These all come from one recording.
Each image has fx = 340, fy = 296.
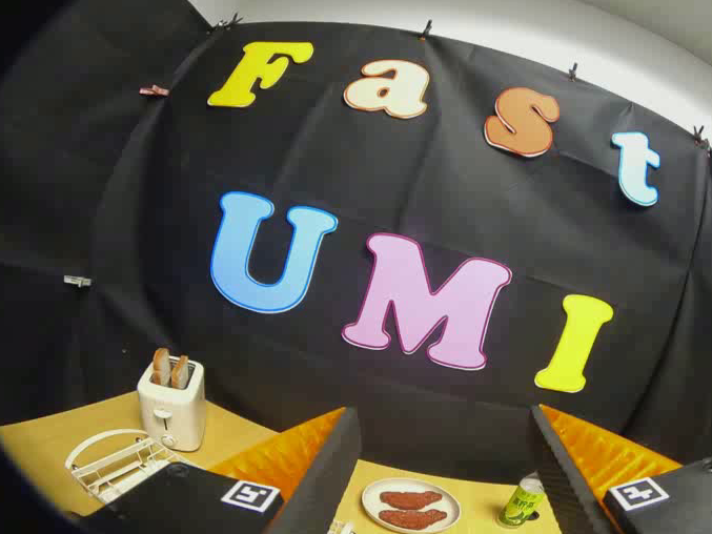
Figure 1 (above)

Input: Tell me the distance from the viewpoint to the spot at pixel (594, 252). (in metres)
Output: 0.727
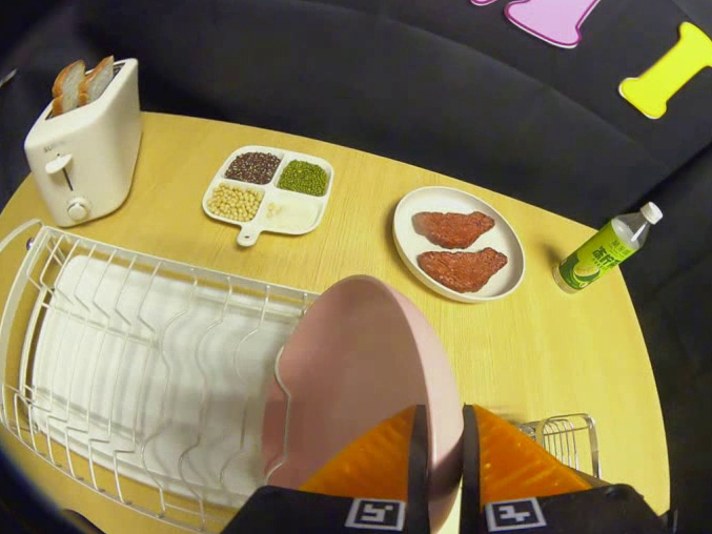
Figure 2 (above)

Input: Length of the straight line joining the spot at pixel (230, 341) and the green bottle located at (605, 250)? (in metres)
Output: 0.480
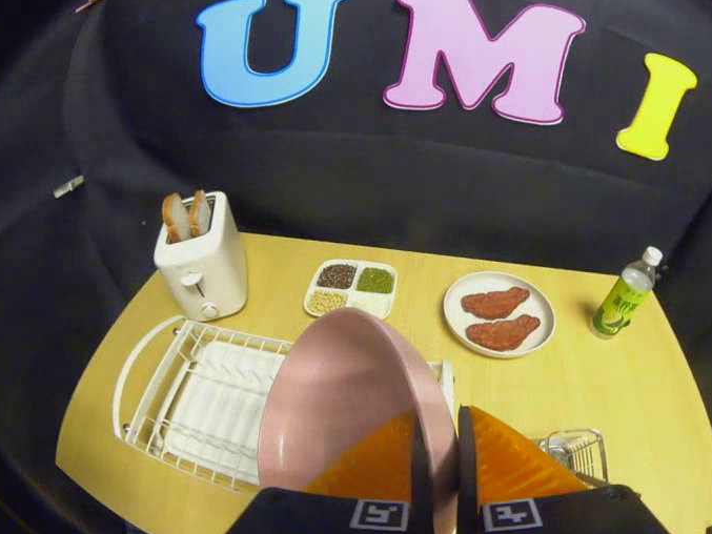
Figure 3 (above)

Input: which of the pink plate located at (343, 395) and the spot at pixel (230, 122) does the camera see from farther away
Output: spot at pixel (230, 122)
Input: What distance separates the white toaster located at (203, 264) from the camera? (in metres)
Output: 0.495
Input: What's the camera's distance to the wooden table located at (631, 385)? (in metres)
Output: 0.394
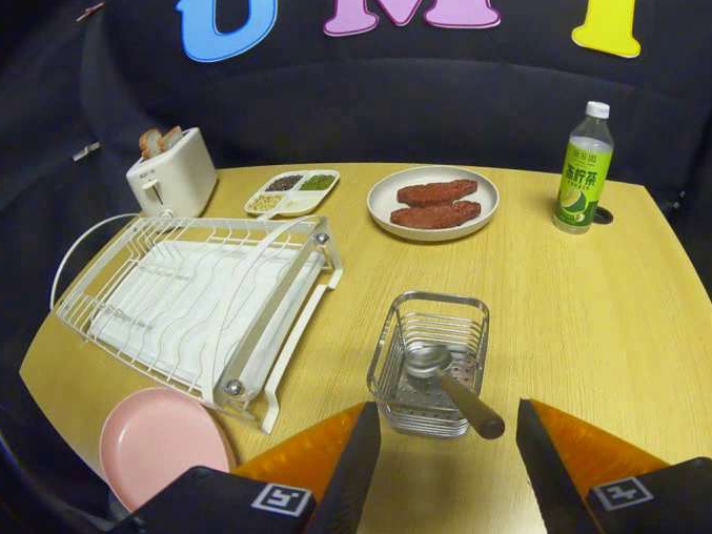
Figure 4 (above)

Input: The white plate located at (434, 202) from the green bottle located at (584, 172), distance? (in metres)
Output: 0.222
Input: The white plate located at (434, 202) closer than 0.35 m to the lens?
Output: No.
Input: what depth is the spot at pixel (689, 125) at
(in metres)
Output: 0.450
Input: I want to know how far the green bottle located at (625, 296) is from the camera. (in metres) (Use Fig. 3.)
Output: 0.419
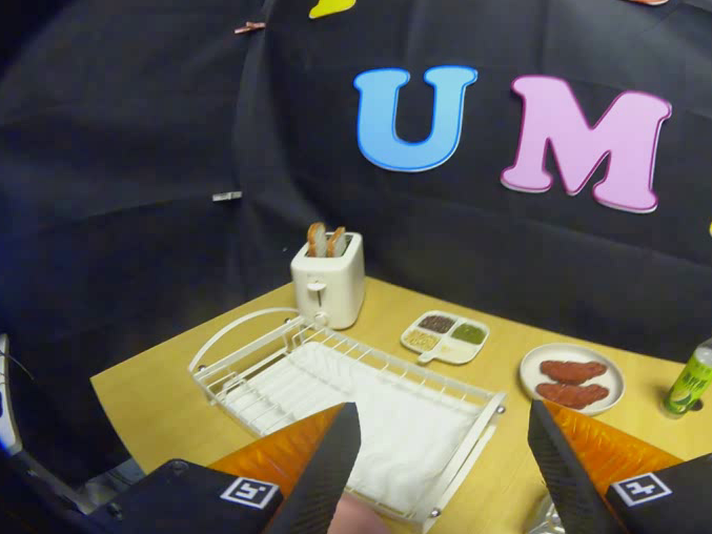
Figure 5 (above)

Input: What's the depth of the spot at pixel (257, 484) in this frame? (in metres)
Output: 0.076
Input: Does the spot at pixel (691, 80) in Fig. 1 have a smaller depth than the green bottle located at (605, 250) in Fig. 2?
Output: No.
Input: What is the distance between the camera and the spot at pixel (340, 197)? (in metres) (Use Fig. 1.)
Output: 0.836
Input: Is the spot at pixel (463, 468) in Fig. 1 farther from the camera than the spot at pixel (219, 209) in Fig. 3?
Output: Yes.
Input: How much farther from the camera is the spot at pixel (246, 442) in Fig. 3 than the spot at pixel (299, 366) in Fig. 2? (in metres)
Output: 0.130
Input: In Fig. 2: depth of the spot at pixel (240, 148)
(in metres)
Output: 0.461
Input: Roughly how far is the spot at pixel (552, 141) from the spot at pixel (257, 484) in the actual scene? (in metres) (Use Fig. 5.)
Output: 0.773
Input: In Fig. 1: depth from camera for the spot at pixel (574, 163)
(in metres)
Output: 0.744
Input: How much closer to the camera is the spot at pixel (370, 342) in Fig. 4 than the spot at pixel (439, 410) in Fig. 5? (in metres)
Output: 0.114
